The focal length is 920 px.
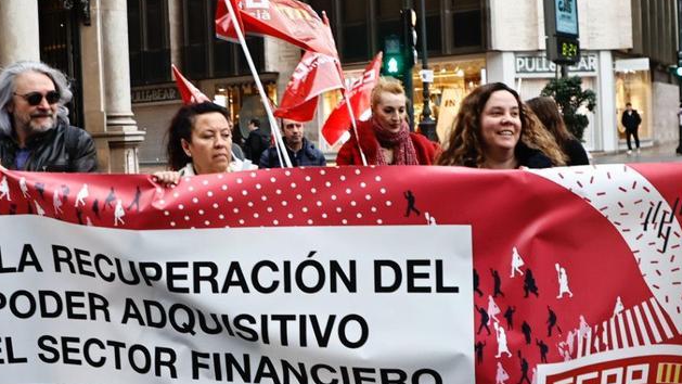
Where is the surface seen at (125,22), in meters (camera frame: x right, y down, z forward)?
(-4.98, -3.91, 20.80)

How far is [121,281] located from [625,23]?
1507 inches

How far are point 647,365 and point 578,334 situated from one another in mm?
305

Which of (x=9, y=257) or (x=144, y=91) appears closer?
(x=9, y=257)

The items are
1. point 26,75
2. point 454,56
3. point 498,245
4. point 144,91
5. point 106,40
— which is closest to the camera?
point 498,245

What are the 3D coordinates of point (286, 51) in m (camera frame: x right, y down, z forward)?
(-2.40, -6.19, 40.21)

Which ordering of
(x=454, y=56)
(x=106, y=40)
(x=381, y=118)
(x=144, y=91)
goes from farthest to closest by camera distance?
(x=144, y=91), (x=454, y=56), (x=106, y=40), (x=381, y=118)

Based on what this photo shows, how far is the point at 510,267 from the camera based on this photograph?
3407 millimetres

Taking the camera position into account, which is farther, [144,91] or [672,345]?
[144,91]

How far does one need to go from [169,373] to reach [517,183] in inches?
62.9

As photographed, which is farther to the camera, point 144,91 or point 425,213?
point 144,91

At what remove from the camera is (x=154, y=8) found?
146 feet

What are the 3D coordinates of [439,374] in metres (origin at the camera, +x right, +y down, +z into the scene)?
(0.36, 0.68, 3.46)

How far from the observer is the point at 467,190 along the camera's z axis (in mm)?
3444

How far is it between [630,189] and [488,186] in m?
0.53

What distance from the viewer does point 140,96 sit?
4610 centimetres

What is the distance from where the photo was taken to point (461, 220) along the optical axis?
3441 mm

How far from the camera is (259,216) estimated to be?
3628 mm

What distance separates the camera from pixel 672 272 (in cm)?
346

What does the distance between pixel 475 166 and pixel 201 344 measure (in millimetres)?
1447

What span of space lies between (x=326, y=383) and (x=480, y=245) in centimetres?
81

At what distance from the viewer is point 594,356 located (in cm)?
344

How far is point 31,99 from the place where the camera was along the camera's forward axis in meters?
4.29
